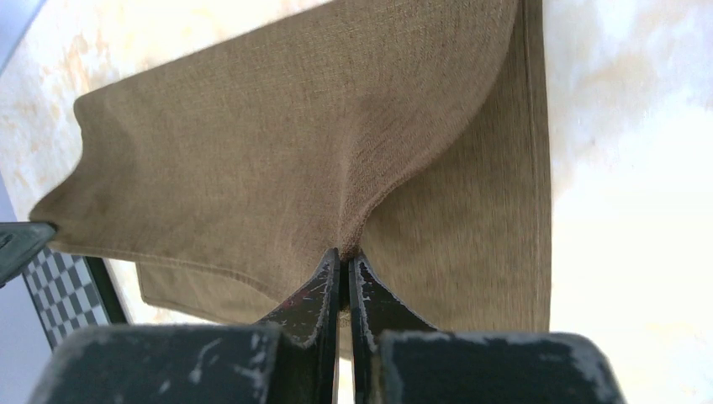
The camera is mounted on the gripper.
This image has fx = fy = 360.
Input: Estimate the camera's range to the surface at column 545, row 260. (in cm)
Output: 20.5 cm
Input: Which one's nearer, the surface at column 477, row 246 or the surface at column 213, row 101?
Output: The surface at column 477, row 246
Input: Depth reading at the surface at column 155, row 71, in cm?
Output: 35.7 cm
